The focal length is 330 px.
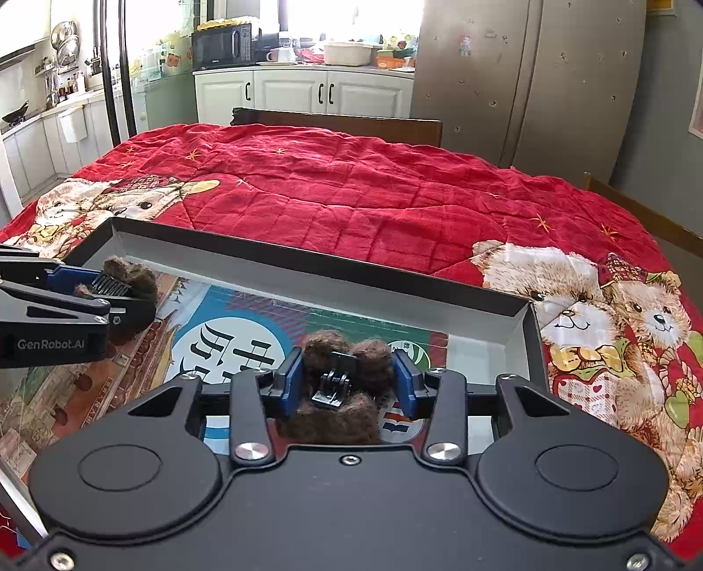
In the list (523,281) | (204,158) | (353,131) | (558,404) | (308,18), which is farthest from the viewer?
(308,18)

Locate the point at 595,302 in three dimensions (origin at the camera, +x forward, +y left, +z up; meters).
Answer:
(0.232, -0.219, -0.023)

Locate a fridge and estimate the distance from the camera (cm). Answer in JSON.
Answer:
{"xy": [505, 88], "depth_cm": 97.5}

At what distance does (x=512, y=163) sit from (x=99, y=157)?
2.84 meters

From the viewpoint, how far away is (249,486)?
0.150 ft

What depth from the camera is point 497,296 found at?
0.588ft

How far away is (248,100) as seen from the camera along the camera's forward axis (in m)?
1.63

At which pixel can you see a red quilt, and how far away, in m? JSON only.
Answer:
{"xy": [374, 193], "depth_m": 0.339}

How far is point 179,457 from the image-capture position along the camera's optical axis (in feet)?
0.16

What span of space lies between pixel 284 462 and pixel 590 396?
7.99 inches

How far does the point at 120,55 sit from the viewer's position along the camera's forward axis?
109.7cm

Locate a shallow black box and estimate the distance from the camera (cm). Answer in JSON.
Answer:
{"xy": [308, 259], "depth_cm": 19.9}

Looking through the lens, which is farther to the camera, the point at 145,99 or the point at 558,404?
the point at 145,99

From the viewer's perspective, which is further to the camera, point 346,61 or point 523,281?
point 346,61

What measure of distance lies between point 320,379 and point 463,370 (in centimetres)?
9.1

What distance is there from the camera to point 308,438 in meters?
0.11

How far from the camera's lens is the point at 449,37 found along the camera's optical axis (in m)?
0.92

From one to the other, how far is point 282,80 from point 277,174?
4.946 ft

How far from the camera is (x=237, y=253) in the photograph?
0.682ft

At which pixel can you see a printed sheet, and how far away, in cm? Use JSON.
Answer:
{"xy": [229, 347], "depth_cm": 17.7}

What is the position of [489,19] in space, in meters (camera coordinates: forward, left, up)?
(0.824, -0.504, 0.927)
